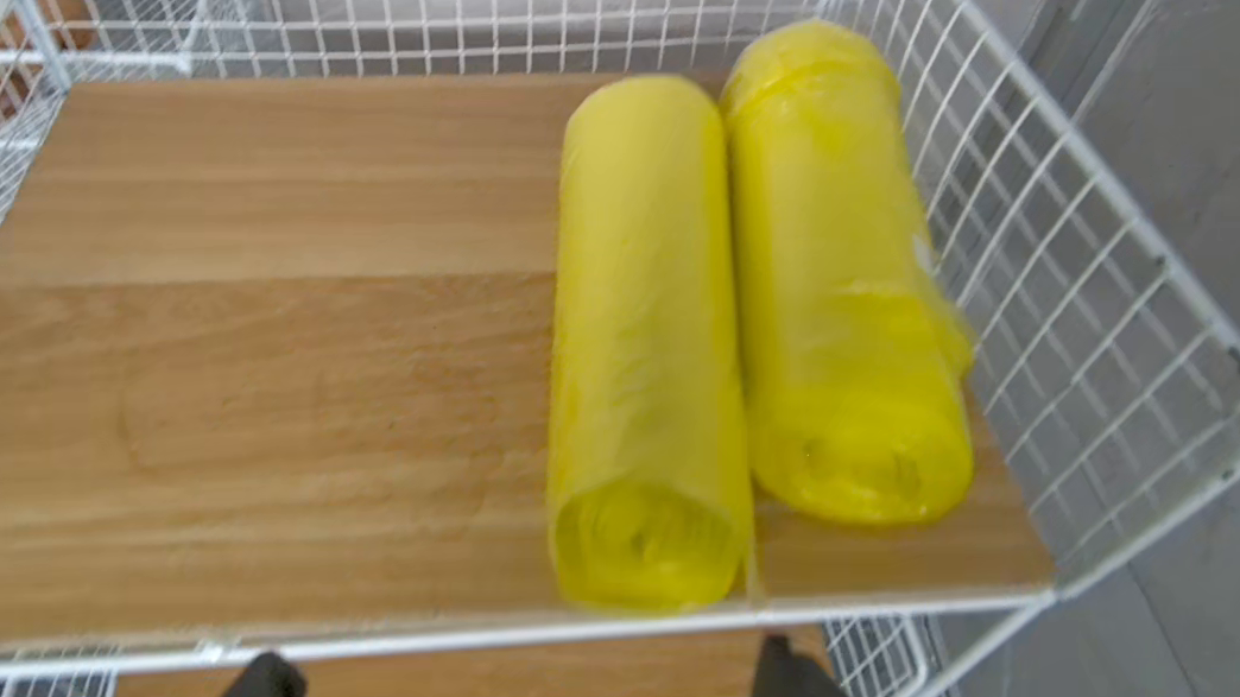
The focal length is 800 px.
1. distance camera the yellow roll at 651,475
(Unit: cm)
Approximately 15.1 cm.
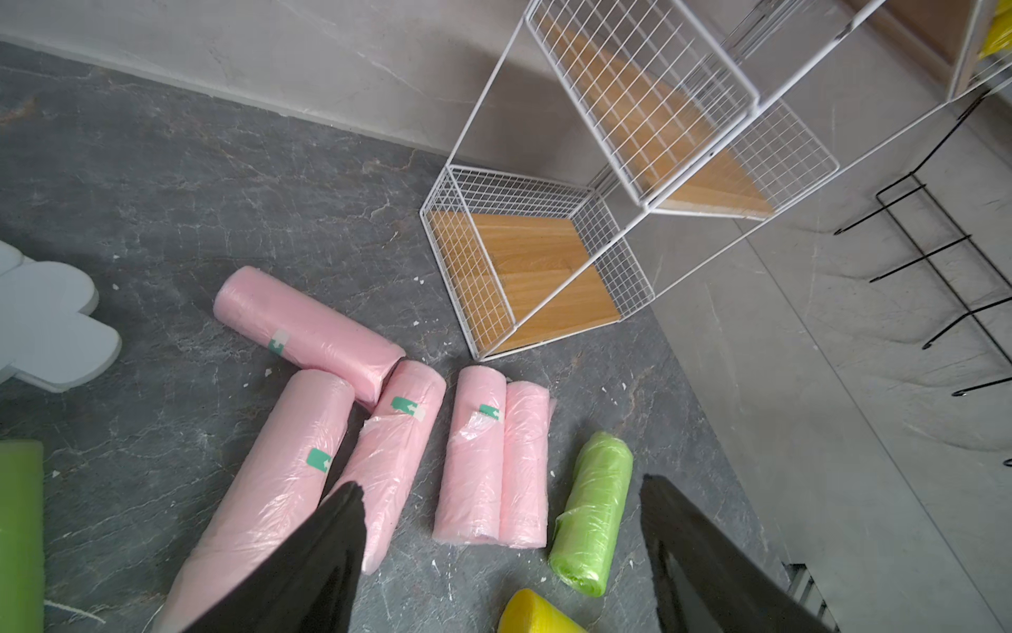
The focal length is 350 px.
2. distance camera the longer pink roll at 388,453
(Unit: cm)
Approximately 25.5 cm.
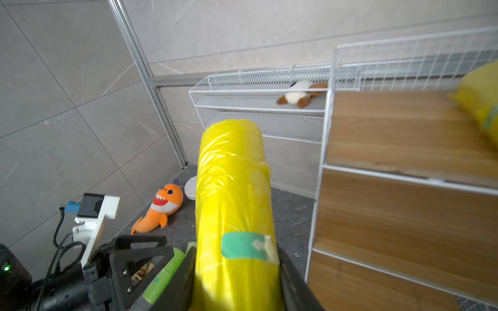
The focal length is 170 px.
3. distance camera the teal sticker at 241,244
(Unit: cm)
Approximately 7.4 cm.
